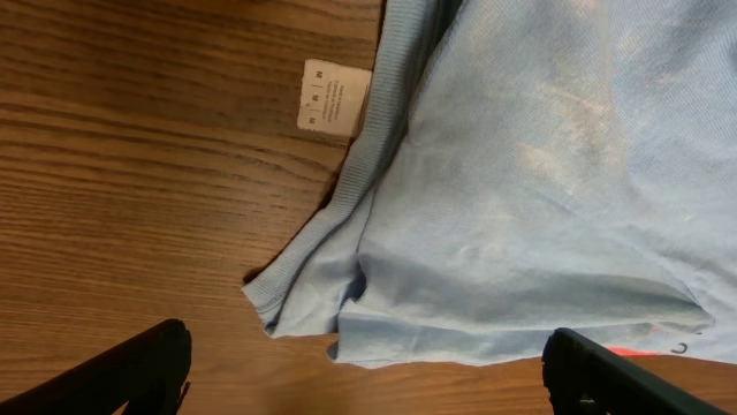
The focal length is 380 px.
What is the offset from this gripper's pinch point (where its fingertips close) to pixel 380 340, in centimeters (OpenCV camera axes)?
(0.8, 4.8, 13.7)

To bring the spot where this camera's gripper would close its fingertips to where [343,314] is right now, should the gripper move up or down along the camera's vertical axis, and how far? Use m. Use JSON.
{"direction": "down", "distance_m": 0.027}

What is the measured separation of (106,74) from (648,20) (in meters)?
0.192

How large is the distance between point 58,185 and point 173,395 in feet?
0.385

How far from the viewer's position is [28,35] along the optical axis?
12.0 centimetres

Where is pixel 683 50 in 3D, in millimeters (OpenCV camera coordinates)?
(118, -60, 139)

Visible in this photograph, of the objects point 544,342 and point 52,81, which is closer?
point 52,81

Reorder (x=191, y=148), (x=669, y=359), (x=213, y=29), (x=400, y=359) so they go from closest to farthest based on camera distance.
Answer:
(x=213, y=29), (x=191, y=148), (x=400, y=359), (x=669, y=359)

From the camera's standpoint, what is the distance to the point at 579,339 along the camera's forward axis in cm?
8.3

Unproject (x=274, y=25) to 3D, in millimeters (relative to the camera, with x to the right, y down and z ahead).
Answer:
(-32, -61, 124)

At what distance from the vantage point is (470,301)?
0.217m

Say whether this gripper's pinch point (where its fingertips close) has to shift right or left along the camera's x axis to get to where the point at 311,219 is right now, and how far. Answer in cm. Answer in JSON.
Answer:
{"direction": "left", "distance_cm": 2.6}

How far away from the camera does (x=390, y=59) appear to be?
133mm

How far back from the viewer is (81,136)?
141 mm

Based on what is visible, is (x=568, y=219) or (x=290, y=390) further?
(x=290, y=390)

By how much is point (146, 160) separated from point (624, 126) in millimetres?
198

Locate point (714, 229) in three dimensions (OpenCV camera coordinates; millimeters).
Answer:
(184, 11, 198)

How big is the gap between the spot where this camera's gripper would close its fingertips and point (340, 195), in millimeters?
82

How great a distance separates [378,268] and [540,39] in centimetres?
12.4

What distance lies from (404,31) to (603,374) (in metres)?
0.114

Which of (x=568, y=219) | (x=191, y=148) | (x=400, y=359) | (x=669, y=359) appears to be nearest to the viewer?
(x=191, y=148)

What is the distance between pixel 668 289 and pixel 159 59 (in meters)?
0.291

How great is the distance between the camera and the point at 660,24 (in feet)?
0.436

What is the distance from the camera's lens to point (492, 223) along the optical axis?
18.2cm

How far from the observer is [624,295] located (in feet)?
0.735

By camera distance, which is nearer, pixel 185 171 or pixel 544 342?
pixel 185 171

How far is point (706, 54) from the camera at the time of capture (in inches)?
5.54
